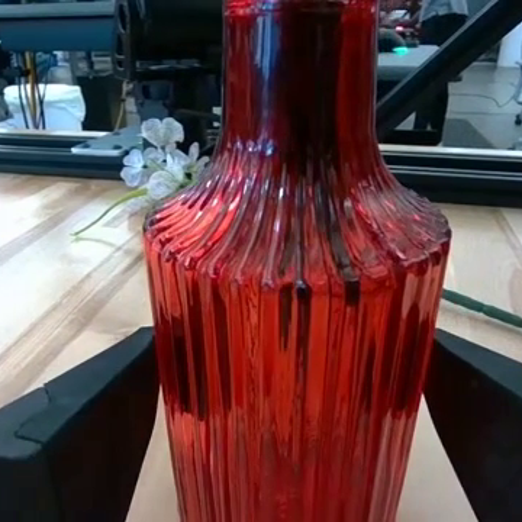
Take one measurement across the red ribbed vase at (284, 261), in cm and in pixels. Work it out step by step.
True size ≈ 5.1 cm
Opposite edges: (145, 261), (447, 261)
Size in pixels = 447 - 145 = 302 px
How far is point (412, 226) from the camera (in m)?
0.078
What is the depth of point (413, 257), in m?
0.073
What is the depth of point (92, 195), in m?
0.367
